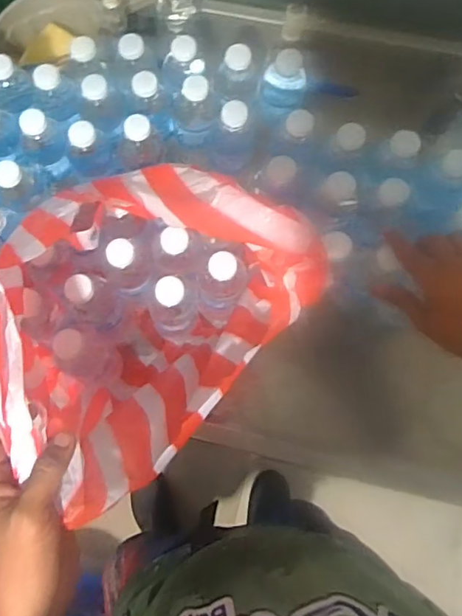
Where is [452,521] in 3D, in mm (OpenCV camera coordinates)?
(597, 577, 1580)

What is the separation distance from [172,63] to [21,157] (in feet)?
0.754

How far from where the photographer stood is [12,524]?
371mm

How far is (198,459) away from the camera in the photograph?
1.476m

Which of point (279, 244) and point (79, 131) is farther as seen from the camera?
point (79, 131)

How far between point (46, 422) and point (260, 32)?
66.8 cm

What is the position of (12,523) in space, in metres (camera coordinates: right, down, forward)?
(-0.153, 0.150, 0.371)

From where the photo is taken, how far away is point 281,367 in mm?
749

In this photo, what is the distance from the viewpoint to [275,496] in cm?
152.9

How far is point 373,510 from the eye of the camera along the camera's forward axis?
1.658m

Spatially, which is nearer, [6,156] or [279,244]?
[279,244]

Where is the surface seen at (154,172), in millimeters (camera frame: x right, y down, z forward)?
(-82, -145, 556)

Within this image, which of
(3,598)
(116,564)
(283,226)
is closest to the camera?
(3,598)

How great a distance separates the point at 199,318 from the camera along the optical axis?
2.481 ft

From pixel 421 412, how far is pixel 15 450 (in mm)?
575

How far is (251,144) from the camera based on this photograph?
27.01 inches

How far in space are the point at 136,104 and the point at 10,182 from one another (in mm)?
197

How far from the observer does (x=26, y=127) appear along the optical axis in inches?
23.57

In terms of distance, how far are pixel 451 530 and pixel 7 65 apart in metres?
1.586

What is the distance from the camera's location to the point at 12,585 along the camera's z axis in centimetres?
36.9

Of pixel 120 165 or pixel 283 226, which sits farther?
pixel 120 165

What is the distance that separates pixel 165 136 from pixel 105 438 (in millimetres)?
417

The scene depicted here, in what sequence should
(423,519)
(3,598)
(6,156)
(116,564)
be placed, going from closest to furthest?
(3,598) → (6,156) → (116,564) → (423,519)
